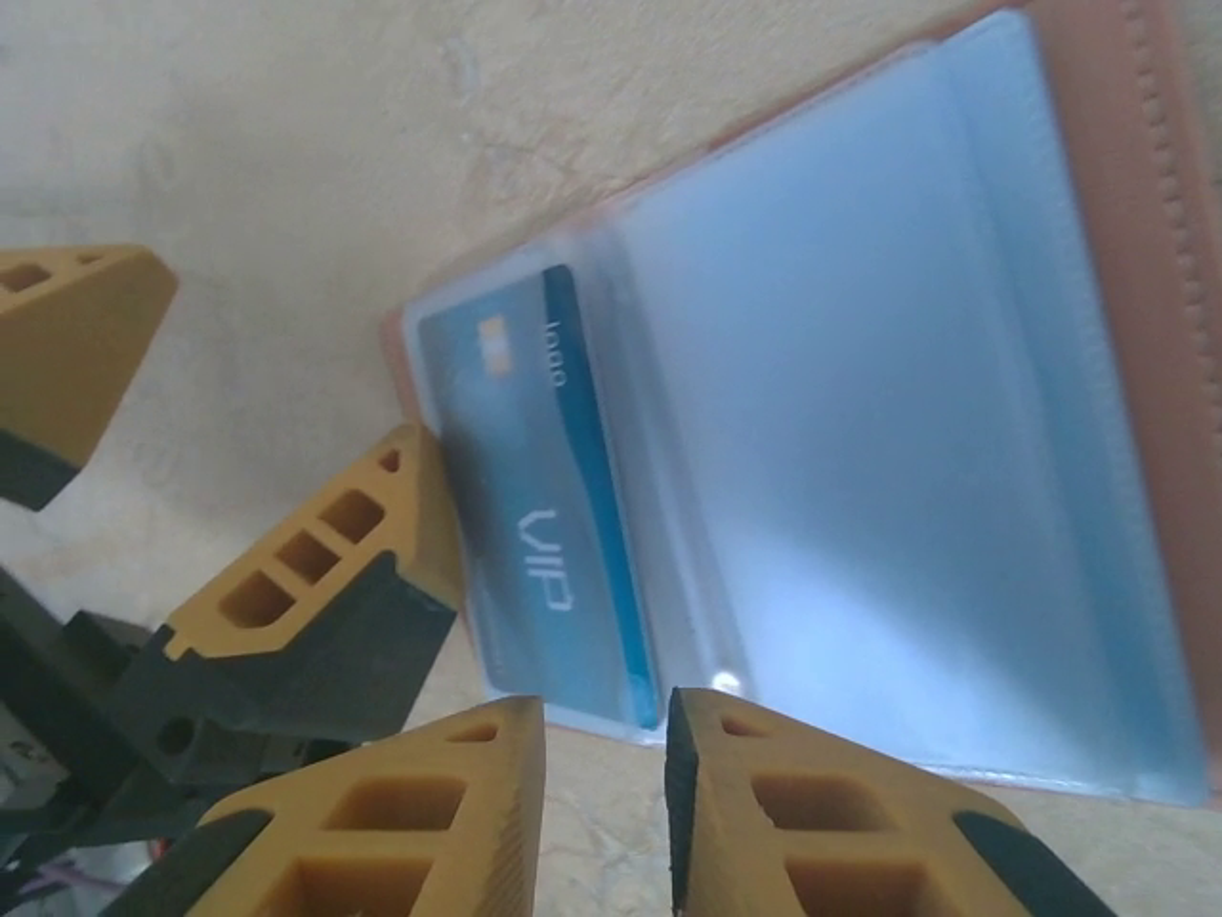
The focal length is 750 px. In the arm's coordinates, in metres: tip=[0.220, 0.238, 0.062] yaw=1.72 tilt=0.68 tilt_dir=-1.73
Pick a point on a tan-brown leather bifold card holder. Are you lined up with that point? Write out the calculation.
Tan-brown leather bifold card holder: at (1129, 230)
Going straight down, the gripper lands at: (783, 591)
Gap right in the picture ≈ 0.041 m
Gap up in the picture ≈ 0.060 m
Picture right, in the arm's axes = (cos(yaw), sin(yaw)) = (cos(1.72), sin(1.72)) = (-0.149, 0.989)
Picture up, in the arm's axes = (-sin(yaw), cos(yaw)) = (-0.989, -0.149)
Move = gap right × picture right + gap up × picture up = 0.041 × (-0.149, 0.989) + 0.060 × (-0.989, -0.149) = (-0.065, 0.032) m
New position = tip + move = (0.220, 0.238) + (-0.065, 0.032) = (0.155, 0.270) m
Distance to move = √((-0.065)² + 0.032²) = 0.072 m
Lined up (within 0.02 m)? 0.072 ≥ 0.02, so no
